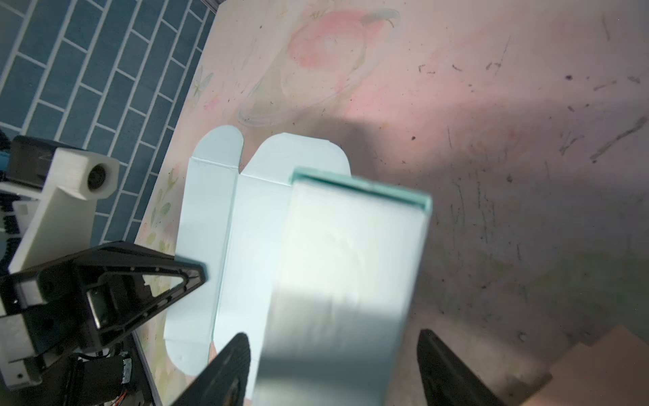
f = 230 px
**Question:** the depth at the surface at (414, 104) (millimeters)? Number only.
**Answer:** 199

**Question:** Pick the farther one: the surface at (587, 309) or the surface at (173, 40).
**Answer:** surface at (173, 40)

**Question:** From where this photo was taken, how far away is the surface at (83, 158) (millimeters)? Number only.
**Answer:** 161

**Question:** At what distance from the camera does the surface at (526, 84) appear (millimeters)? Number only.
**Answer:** 154

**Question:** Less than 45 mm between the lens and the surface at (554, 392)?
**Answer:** No.

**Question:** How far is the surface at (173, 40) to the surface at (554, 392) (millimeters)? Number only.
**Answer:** 859

